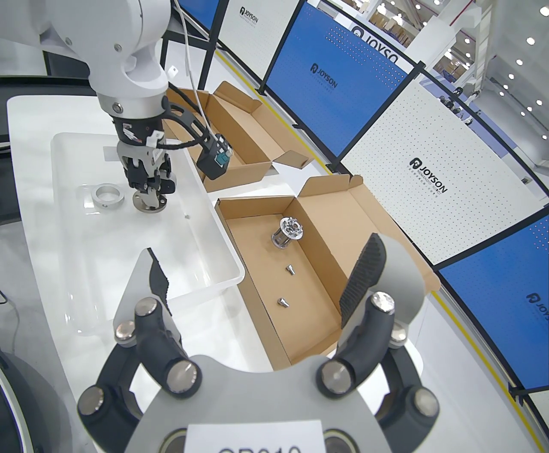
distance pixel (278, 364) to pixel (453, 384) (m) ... 1.82
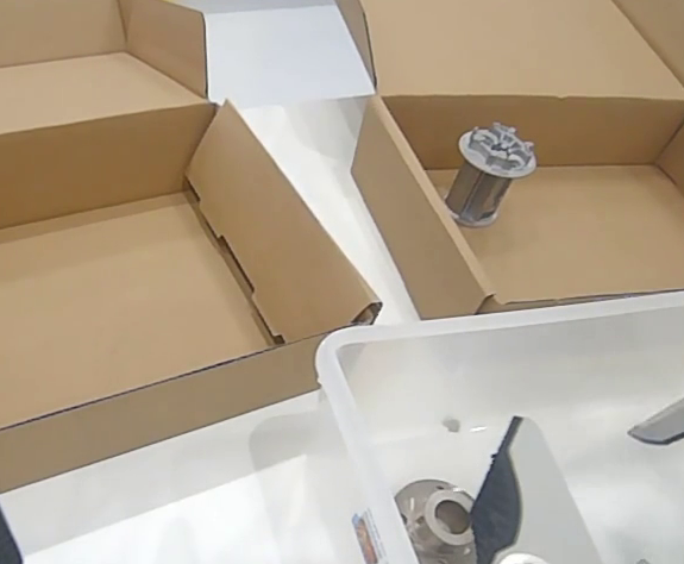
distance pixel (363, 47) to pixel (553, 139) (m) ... 0.19
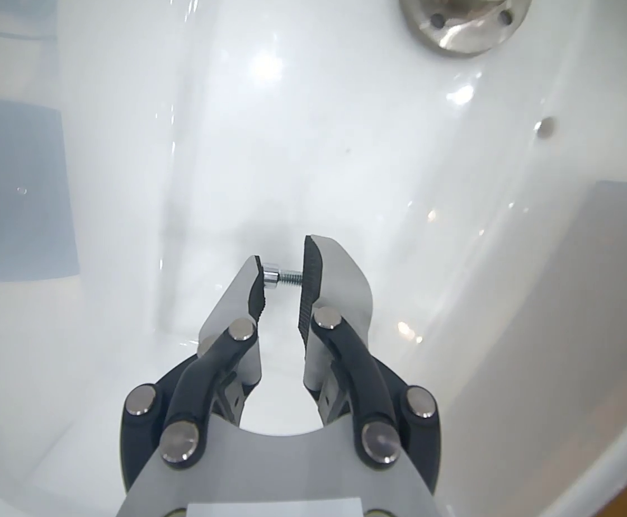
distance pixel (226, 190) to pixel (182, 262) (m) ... 0.05
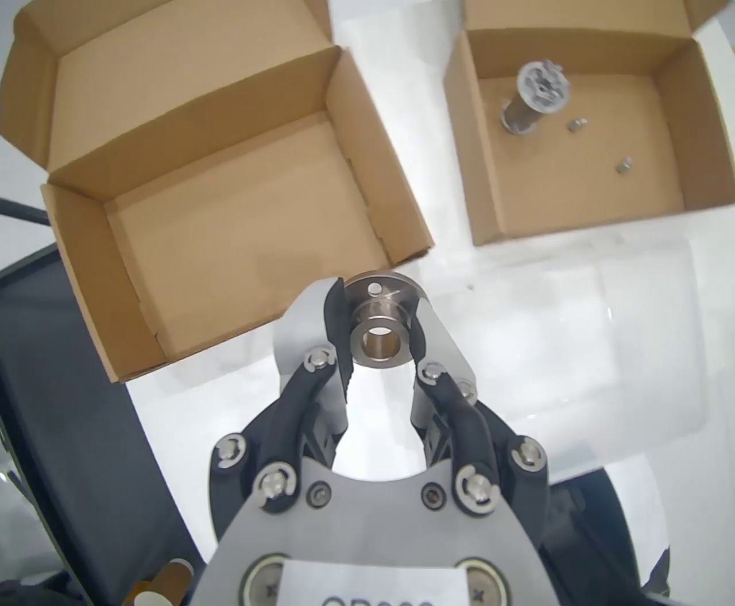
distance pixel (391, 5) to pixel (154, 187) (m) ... 0.37
